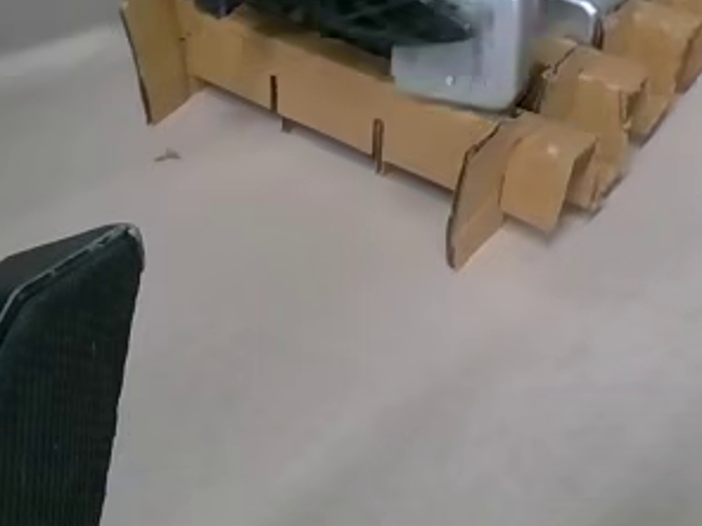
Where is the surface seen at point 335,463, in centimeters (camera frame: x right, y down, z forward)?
(-0.4, 5.1, 24.5)

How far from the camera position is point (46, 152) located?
0.34 metres

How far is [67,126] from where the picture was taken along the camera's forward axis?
0.35 meters

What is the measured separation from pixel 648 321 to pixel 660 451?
4.5cm

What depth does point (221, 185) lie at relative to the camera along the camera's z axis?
0.32 meters

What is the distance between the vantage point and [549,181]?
0.913 ft

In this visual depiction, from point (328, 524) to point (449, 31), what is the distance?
13.7cm

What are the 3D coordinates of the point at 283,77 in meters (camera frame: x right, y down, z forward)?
(-0.023, -0.065, 0.325)

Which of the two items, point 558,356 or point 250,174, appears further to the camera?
point 250,174

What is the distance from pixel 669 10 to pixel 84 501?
0.30 meters

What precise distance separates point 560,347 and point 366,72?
108 millimetres

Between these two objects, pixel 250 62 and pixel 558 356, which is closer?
pixel 558 356

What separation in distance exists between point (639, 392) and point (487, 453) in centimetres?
4.7

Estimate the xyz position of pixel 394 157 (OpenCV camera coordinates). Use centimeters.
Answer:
(1.5, -3.6, 31.4)

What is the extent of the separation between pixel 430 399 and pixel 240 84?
0.14 metres

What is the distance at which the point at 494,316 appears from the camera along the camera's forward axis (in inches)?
10.93

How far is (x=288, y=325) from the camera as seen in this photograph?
0.911ft

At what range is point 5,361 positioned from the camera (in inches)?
2.78

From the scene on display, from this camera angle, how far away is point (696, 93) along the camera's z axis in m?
0.36

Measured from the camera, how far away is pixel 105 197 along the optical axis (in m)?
0.32
